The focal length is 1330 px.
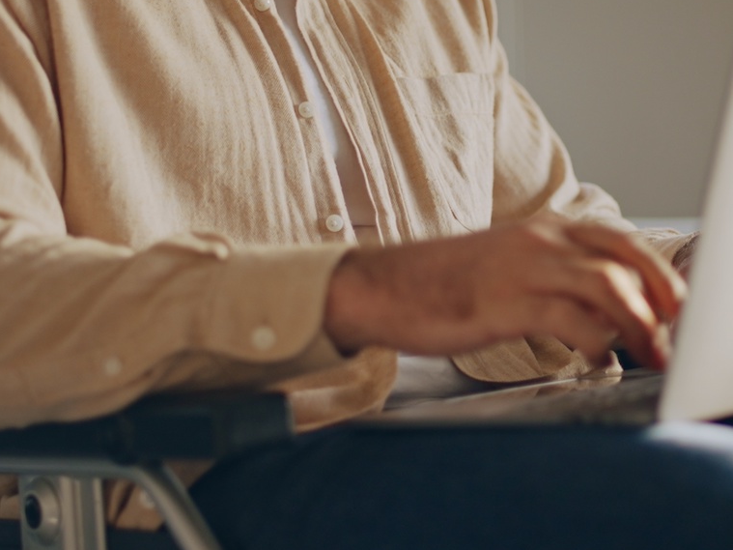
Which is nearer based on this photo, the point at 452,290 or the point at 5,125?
the point at 452,290

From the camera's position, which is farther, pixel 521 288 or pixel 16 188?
pixel 16 188

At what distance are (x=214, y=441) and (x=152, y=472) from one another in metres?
0.07

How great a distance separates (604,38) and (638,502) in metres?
2.54

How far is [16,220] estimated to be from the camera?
2.62 feet

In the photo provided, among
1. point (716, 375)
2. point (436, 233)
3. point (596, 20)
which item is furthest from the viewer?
point (596, 20)

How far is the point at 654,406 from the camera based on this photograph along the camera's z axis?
0.70 meters

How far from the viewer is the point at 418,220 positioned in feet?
3.71

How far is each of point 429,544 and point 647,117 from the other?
2.54 meters

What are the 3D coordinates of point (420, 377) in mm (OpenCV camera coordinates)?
(44, 83, 1079)

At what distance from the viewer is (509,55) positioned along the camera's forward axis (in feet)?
9.69

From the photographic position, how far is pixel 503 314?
65cm

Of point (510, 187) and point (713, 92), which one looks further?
point (713, 92)

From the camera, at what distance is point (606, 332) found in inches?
25.6

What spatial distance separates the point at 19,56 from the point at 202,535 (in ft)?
1.17

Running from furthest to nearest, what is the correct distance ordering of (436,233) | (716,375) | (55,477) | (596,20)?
(596,20), (436,233), (55,477), (716,375)

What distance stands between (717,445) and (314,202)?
0.47 m

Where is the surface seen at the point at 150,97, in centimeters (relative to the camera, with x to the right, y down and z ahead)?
(-15, -13, 98)

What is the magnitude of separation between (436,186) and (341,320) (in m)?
0.48

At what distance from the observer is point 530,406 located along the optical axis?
0.79 meters

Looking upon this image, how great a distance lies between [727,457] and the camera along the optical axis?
62 centimetres

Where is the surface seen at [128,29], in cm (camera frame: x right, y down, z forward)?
(-17, -18, 98)

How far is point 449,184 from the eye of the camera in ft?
3.88
